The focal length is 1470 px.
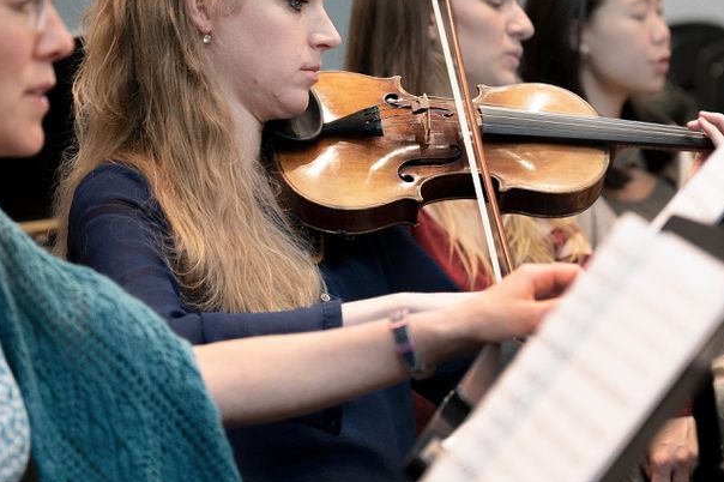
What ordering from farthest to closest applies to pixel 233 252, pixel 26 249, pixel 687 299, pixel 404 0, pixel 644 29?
pixel 644 29 > pixel 404 0 > pixel 233 252 > pixel 26 249 > pixel 687 299

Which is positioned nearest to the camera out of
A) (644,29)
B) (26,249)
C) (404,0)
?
(26,249)

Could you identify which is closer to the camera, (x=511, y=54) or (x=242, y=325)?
(x=242, y=325)

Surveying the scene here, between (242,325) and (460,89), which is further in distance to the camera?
(460,89)

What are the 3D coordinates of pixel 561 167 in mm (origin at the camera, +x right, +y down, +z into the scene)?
(264, -98, 1945)

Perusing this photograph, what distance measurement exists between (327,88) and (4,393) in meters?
0.81

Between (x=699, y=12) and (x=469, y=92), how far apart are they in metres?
4.57

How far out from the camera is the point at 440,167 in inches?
73.0

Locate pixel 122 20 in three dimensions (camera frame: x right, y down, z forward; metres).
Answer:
(-0.29, -0.26, 1.76)

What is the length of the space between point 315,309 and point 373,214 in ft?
0.98

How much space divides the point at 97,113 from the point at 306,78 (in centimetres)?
25

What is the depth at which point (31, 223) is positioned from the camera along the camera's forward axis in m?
2.70

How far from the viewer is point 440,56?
2.26m

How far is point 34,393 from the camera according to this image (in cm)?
125

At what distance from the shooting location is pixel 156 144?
5.56 ft

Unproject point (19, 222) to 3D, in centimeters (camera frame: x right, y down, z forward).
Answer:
(-70, -4, 304)

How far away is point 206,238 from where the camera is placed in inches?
63.1

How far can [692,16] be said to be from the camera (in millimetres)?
6317

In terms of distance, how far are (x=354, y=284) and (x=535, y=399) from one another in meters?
0.96

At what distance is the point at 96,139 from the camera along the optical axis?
1740 millimetres

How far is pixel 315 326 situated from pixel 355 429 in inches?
7.5

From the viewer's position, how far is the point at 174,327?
58.1 inches

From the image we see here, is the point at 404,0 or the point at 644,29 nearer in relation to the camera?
the point at 404,0
